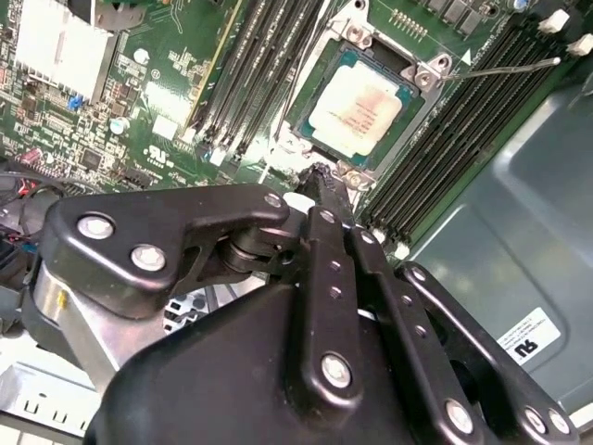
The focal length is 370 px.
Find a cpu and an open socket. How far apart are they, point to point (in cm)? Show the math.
Cpu: at (366, 106), depth ≈ 21.1 cm
Open socket: at (422, 80), depth ≈ 20.6 cm
Gap in the image plane ≈ 3.4 cm
Depth gap = 21.1 − 20.6 = 0.5 cm
Straight-line distance = √(gap in the image plane² + depth gap²) = √(3.4² + 0.5²) = 3.4 cm
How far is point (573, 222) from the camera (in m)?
0.16
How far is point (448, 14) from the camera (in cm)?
18.9
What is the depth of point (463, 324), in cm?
11.0
